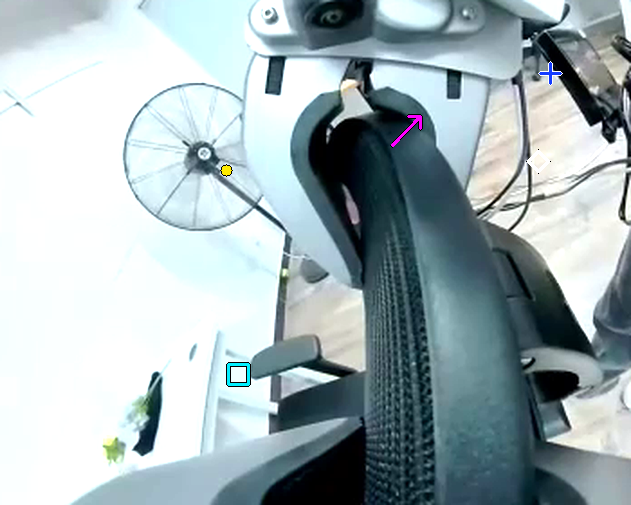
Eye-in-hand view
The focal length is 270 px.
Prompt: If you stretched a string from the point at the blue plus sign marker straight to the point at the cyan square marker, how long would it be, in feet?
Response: 11.3 ft

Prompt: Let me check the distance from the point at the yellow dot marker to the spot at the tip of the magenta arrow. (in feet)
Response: 6.3 ft

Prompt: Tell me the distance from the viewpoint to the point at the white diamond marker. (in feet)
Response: 4.3 ft

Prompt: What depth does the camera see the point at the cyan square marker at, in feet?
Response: 5.5 ft

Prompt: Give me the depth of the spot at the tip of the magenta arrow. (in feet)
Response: 0.4 ft

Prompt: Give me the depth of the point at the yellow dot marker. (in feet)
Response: 6.1 ft

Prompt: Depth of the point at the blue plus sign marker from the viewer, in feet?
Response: 5.3 ft

